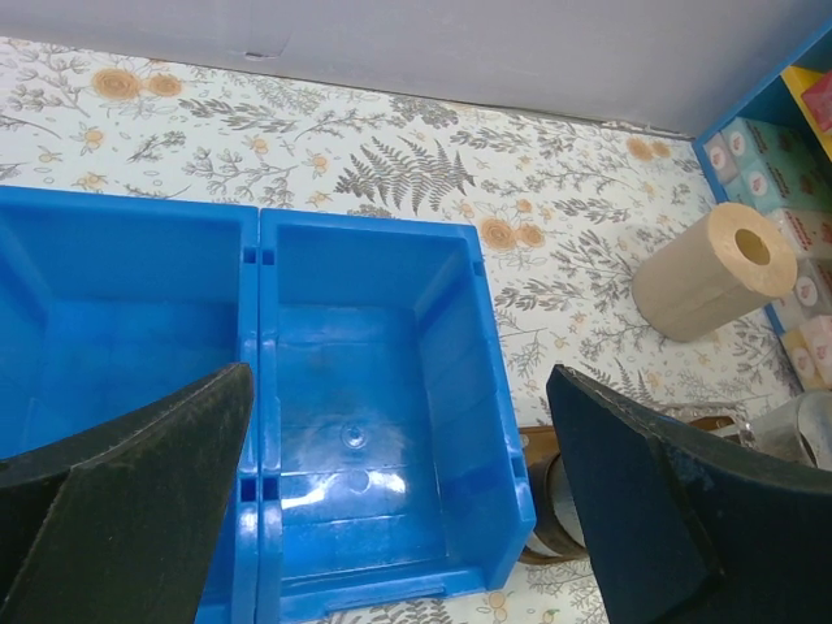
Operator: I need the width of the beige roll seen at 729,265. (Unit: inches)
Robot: 3.7 in
